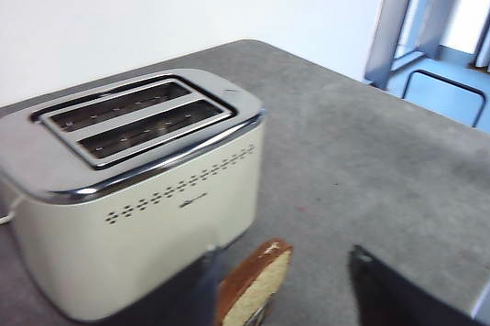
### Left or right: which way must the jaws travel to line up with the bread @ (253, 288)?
left

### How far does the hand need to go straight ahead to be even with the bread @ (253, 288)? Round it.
16 cm

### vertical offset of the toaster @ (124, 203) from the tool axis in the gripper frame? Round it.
7 cm down

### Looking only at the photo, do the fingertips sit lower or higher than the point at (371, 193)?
lower

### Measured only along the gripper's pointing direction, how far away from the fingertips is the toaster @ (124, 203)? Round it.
19 cm

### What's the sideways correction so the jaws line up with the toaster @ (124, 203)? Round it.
13 cm left

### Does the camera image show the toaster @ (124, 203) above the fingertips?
yes

